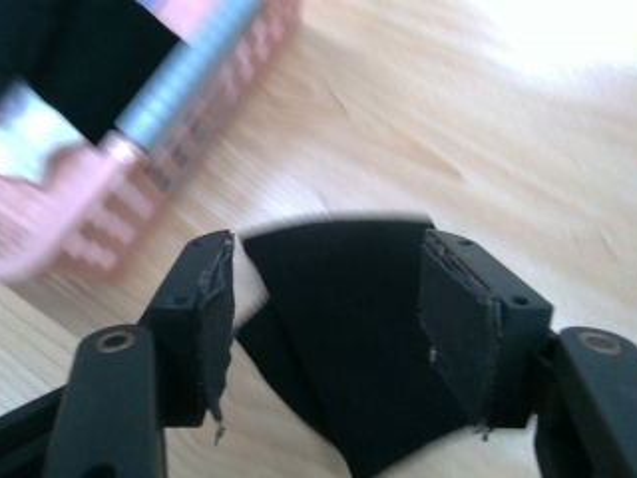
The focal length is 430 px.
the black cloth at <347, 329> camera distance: 21.8 centimetres
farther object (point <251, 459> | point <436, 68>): point <436, 68>
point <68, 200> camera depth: 14.4 centimetres
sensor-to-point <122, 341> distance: 6.6 centimetres
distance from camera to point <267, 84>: 24.9 centimetres
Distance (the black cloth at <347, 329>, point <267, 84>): 14.5 centimetres
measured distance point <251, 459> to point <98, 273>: 11.5 centimetres
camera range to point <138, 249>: 22.4 centimetres
